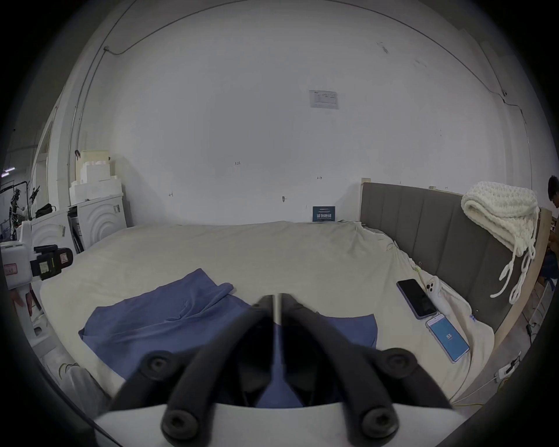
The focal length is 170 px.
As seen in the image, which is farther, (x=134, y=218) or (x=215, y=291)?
(x=134, y=218)

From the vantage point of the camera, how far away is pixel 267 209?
4.105ft

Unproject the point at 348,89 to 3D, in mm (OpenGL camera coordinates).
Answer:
(547, 1075, -964)

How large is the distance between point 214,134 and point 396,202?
1302mm

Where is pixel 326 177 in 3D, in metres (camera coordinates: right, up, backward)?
(0.352, 0.344, -1.176)

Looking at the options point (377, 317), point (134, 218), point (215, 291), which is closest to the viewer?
point (377, 317)

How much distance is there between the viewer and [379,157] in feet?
3.63

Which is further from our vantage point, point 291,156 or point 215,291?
point 291,156

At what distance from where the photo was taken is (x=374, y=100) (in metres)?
0.97

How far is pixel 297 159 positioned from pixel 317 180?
213 mm

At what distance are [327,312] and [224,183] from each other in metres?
1.13

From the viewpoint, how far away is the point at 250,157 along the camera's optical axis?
115.2cm

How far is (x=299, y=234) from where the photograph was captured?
945mm

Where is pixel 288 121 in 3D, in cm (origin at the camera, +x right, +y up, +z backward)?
(6.6, 75.6, -107.1)

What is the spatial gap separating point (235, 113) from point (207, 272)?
1.14 m

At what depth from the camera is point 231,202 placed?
4.080ft

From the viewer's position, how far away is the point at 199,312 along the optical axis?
1.197 ft

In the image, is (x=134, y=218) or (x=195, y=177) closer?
(x=195, y=177)

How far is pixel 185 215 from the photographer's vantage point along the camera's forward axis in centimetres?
128.1

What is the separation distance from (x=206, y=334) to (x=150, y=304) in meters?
0.22

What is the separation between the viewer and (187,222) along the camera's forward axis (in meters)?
1.30

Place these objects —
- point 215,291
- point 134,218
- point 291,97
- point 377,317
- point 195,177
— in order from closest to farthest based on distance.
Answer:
point 377,317 < point 215,291 < point 291,97 < point 195,177 < point 134,218

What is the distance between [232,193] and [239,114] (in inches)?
24.52
